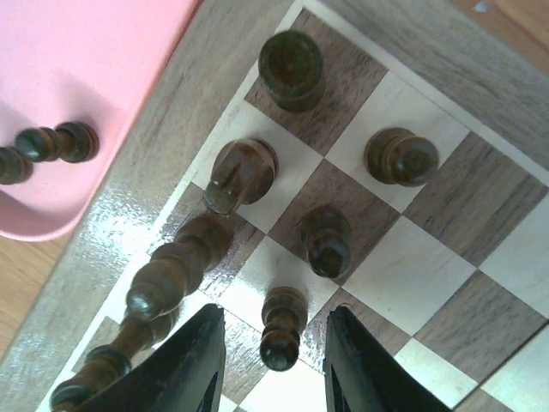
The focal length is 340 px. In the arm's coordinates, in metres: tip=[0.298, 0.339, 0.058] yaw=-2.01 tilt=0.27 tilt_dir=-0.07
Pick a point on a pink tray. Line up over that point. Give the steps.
Pink tray: pixel (84, 60)
Going straight down, the gripper lands at: (278, 324)
Offset right in the image ~ -0.078 m
Offset up in the image ~ 0.081 m
Image right, in the arm's axes = (cos(yaw), sin(yaw)) = (cos(-2.01), sin(-2.01)) = (-0.425, -0.905)
Image up, in the arm's axes = (-sin(yaw), cos(yaw)) = (0.905, -0.425)
Move = offset right * image right + offset up * image up = -0.078 * (-0.425, -0.905) + 0.081 * (0.905, -0.425) = (0.106, 0.036) m
Target = tip + move = (0.298, 0.339) + (0.106, 0.036) = (0.404, 0.375) m
Distance to move = sqrt(0.106**2 + 0.036**2) = 0.112 m
Lined up to begin with (within 0.02 m)? 0.112 >= 0.02, so no
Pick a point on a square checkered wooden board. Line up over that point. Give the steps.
Square checkered wooden board: pixel (447, 282)
Going straight down, the gripper lands at: (278, 324)
Offset right in the image ~ 0.052 m
Offset up in the image ~ 0.007 m
Image right, in the arm's axes = (cos(yaw), sin(yaw)) = (cos(-2.01), sin(-2.01)) = (-0.425, -0.905)
Image up, in the arm's axes = (-sin(yaw), cos(yaw)) = (0.905, -0.425)
Move = offset right * image right + offset up * image up = 0.052 * (-0.425, -0.905) + 0.007 * (0.905, -0.425) = (-0.016, -0.050) m
Target = tip + move = (0.298, 0.339) + (-0.016, -0.050) = (0.282, 0.289) m
Distance to move = sqrt((-0.016)**2 + (-0.050)**2) = 0.052 m
Lined up to begin with (within 0.02 m)? 0.052 >= 0.02, so no
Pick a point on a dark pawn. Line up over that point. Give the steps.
Dark pawn: pixel (324, 227)
Going straight down, the gripper lands at: (278, 324)
Offset right in the image ~ 0.012 m
Offset up in the image ~ 0.029 m
Image right, in the arm's axes = (cos(yaw), sin(yaw)) = (cos(-2.01), sin(-2.01)) = (-0.425, -0.905)
Image up, in the arm's axes = (-sin(yaw), cos(yaw)) = (0.905, -0.425)
Move = offset right * image right + offset up * image up = 0.012 * (-0.425, -0.905) + 0.029 * (0.905, -0.425) = (0.021, -0.023) m
Target = tip + move = (0.298, 0.339) + (0.021, -0.023) = (0.319, 0.316) m
Distance to move = sqrt(0.021**2 + (-0.023)**2) = 0.031 m
Lined up to begin with (within 0.02 m)? 0.031 >= 0.02, so no
